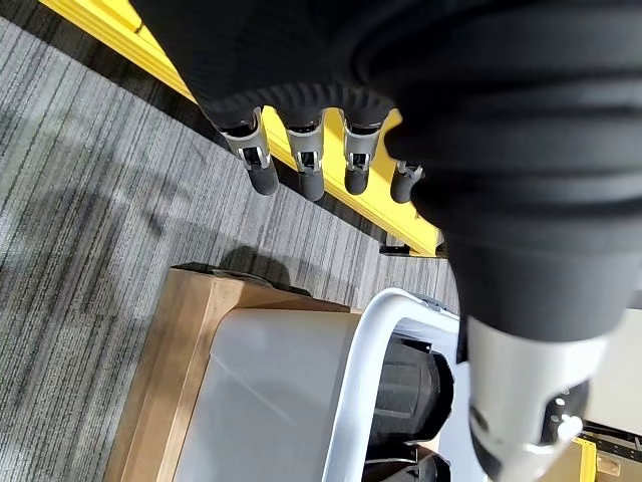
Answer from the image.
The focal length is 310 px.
- point (31,327) camera range (cm): 42.2
- point (109,79) camera distance (cm): 49.4
- depth to point (171,443) (cm): 40.0
